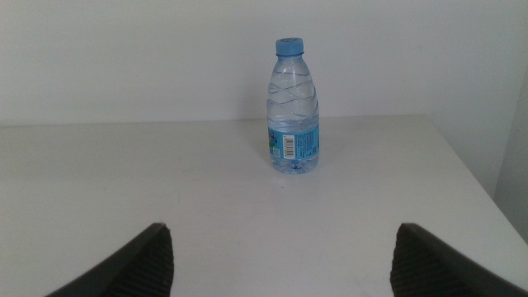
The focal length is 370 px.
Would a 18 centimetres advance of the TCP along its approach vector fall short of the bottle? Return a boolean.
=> true
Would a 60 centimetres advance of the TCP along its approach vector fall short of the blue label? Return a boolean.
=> false
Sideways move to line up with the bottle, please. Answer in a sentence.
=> The left/right gap between the gripper fingers and the bottle measures 2.6 centimetres right.
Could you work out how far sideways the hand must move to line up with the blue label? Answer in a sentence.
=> The arm's lateral step to align the jaws with the blue label is 2.8 centimetres right.
